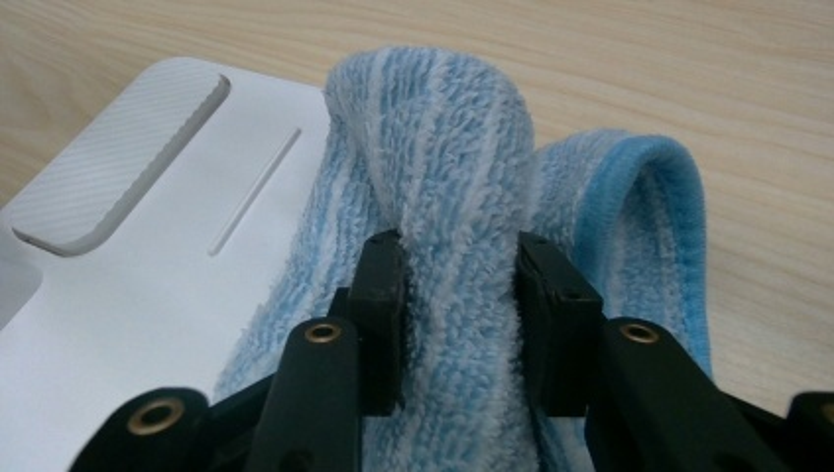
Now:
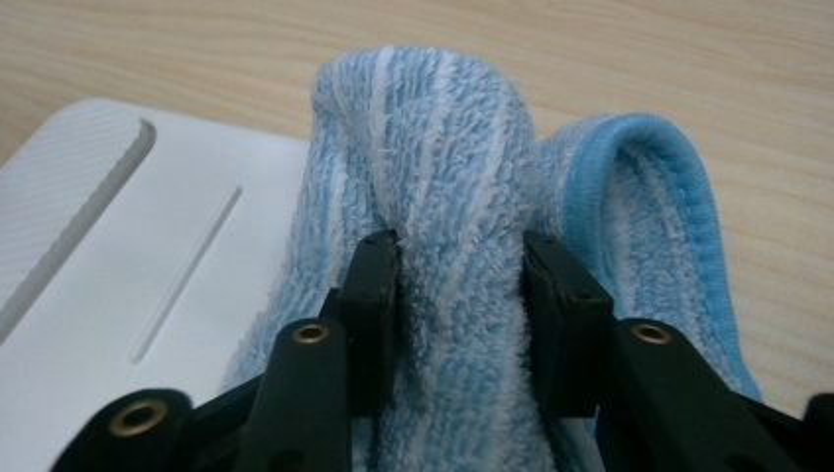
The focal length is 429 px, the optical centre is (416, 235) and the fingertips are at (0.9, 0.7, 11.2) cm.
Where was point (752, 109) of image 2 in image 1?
[754, 76]
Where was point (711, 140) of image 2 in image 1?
[714, 101]
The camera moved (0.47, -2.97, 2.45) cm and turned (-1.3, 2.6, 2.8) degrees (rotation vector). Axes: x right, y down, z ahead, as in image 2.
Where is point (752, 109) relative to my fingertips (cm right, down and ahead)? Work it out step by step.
In image 1: (754, 76)
Lens distortion: small
Without the rotation = (754, 76) rotated by (1.3, -2.6, -2.8) degrees = (718, 55)
Parallax in y = 55 − 109 = -54 px
Pixels from centre = 55 − 235 = -180 px
Depth = (focal length × move down − pixels from centre × move ahead) / parallax = (429 × (-2.97) − (-180) × 2.45) / (-54) = (-1274.13 − (-441)) / (-54) = -833.13 / (-54) = 15.4 cm
Right of the camera ≈ 12.2 cm
Down from the camera ≈ -4.6 cm
Offset = (right, down, depth) − fingertips = (12.2, -4.6, 15.4) − (0.9, 0.7, 11.2) = (11.3, -5.3, 4.2) cm
Would the fingertips close on that exact spot? no
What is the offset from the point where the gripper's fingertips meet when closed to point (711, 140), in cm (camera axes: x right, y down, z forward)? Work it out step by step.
In image 1: (714, 101)
Lens distortion: small
Without the rotation = (714, 101) rotated by (1.3, -2.6, -2.8) degrees = (681, 81)
Parallax in y = 81 − 140 = -59 px
Pixels from centre = 81 − 235 = -154 px
Depth = (focal length × move down − pixels from centre × move ahead) / parallax = (429 × (-2.97) − (-154) × 2.45) / (-59) = (-1274.13 − (-377.3)) / (-59) = -896.83 / (-59) = 15.2 cm
Right of the camera = (x − centre x) × depth / focal length = (711 − 416) × 15.2 / 429 = 10.5 cm
Down from the camera = (y − centre y) × depth / focal length = (140 − 235) × 15.2 / 429 = -3.4 cm
Offset = (right, down, depth) − fingertips = (10.5, -3.4, 15.2) − (0.9, 0.7, 11.2) = (9.6, -4.1, 4.0) cm
Would the fingertips close on that exact spot? no
